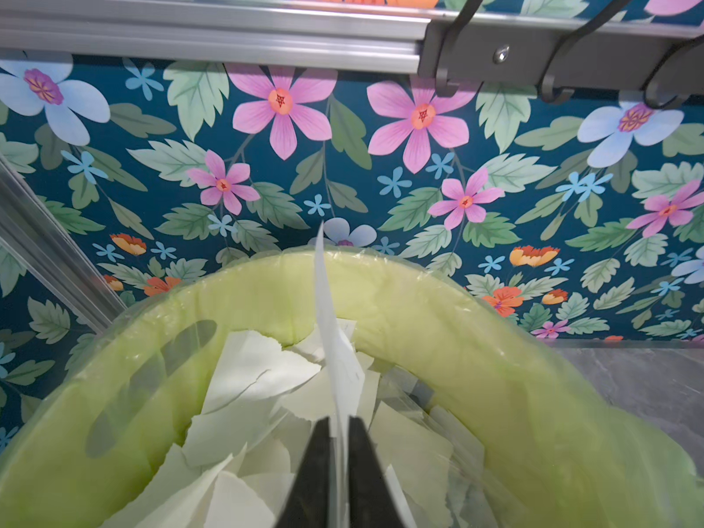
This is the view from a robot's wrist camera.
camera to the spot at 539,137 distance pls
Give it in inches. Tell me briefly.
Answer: The spot at 539,137 has a depth from the camera of 11.2 inches.
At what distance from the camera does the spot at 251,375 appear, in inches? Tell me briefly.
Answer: The depth of the spot at 251,375 is 9.1 inches.
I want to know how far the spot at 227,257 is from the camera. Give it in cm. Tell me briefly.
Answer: The spot at 227,257 sits 37.9 centimetres from the camera.
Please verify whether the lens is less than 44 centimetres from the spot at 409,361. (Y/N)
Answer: Y
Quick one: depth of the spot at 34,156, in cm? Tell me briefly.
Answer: The distance from the camera to the spot at 34,156 is 27.7 centimetres.
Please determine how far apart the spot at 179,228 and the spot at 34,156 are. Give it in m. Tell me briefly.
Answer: Measured point to point, the spot at 179,228 and the spot at 34,156 are 0.136 metres apart.
